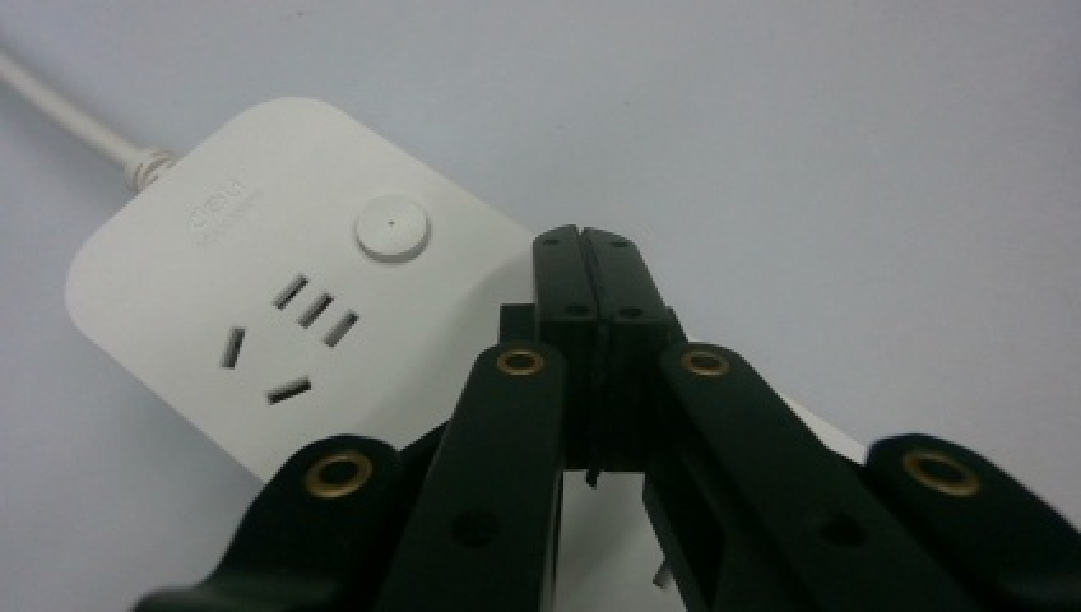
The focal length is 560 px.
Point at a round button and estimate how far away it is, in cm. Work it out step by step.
Location: (391, 230)
Edges: (355, 228), (427, 228)
Size in the image = 427 - 355 = 72 px
True size ≈ 1.4 cm
Depth = focal length × true size / size in the image = 560 × 1.4 / 72 = 10.9 cm
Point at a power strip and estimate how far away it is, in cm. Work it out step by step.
Location: (240, 317)
Edges: (191, 420), (412, 156)
Size in the image = √((412 - 191)² + (420 - 156)²) = 344 px
True size ≈ 6.7 cm
Depth = focal length × true size / size in the image = 560 × 6.7 / 344 = 10.9 cm
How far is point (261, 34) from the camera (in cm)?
17.1
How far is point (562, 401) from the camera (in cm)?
6.8
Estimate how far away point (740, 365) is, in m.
0.075
